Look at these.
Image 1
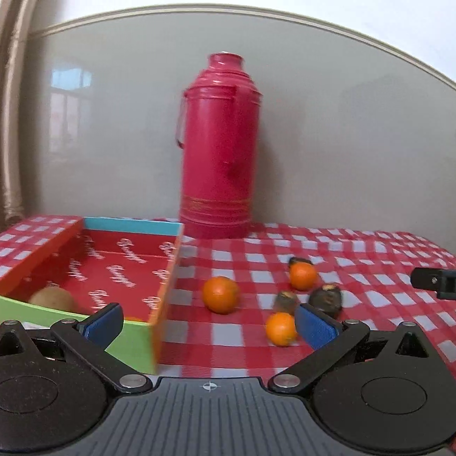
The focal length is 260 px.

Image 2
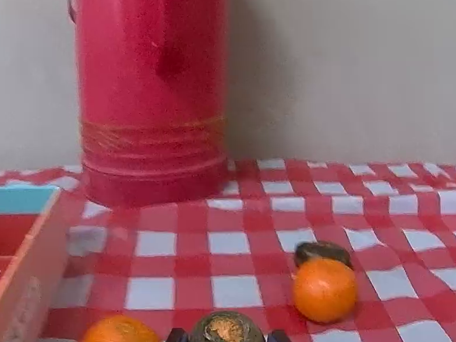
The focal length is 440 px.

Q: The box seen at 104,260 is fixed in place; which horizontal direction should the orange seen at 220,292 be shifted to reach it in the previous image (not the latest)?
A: Left.
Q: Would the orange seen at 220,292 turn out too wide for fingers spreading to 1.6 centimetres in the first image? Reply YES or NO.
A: YES.
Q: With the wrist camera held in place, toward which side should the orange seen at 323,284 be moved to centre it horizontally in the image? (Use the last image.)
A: Left.
